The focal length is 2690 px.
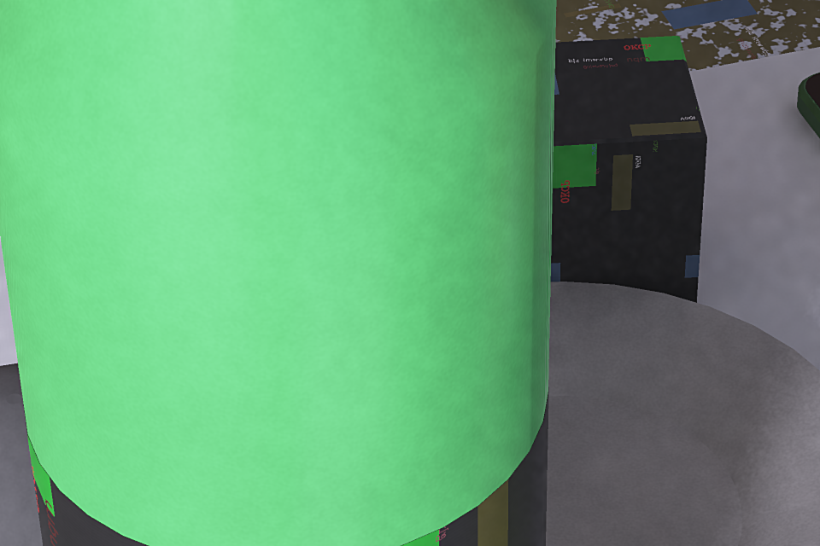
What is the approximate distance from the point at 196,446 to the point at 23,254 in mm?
39

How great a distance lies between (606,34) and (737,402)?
4.353 feet

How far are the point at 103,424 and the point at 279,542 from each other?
0.107 feet

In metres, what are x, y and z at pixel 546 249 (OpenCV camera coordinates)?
(0.021, -0.004, 0.422)

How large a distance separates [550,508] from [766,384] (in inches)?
2.58

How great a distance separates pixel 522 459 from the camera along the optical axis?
0.437 metres

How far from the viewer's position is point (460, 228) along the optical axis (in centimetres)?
39.2

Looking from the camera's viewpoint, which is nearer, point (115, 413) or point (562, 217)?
point (115, 413)

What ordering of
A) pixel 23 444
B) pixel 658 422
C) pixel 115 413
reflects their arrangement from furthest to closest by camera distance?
1. pixel 658 422
2. pixel 23 444
3. pixel 115 413

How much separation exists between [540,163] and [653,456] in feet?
0.867

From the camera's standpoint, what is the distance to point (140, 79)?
37.2 centimetres

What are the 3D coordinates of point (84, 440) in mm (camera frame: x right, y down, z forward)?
(-50, 26, 418)

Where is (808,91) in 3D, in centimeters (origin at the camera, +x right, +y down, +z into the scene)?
(11.5, -5.2, 77.6)

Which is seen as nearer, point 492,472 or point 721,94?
point 492,472

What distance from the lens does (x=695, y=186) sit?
68.6cm

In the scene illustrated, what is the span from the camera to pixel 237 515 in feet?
1.354

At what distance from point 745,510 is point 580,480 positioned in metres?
0.041

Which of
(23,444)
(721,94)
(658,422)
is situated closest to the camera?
(23,444)

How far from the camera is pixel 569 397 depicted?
679 millimetres

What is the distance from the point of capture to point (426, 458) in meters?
0.414

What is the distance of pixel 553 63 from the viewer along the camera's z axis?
40.6 cm

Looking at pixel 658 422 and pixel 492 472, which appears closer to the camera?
pixel 492 472

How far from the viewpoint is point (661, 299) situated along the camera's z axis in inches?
27.25
